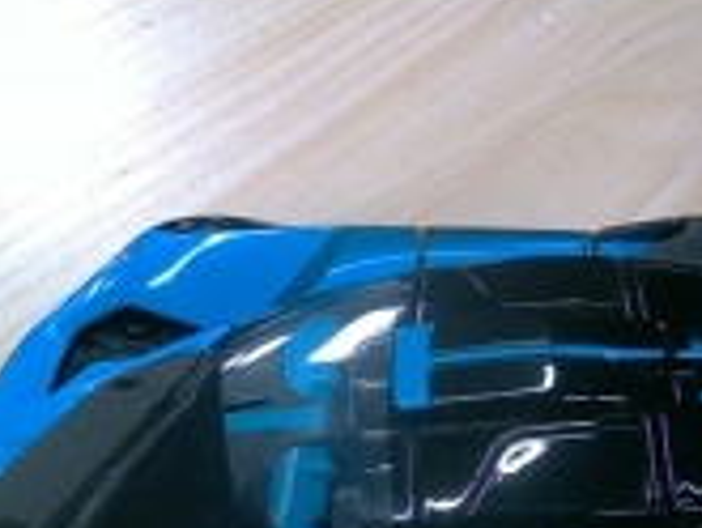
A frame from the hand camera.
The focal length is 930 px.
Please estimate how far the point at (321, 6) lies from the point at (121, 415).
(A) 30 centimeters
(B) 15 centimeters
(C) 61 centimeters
(B)
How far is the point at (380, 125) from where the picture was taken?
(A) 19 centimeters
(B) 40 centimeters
(A)
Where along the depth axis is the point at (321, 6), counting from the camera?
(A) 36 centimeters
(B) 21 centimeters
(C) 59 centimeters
(B)
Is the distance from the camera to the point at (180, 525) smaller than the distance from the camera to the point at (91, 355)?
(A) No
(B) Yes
(B)
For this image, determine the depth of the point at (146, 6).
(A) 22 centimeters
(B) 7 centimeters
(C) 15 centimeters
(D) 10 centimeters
(A)
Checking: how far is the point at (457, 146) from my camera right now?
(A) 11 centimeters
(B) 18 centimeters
(B)
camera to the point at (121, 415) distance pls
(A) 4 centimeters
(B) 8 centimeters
(B)
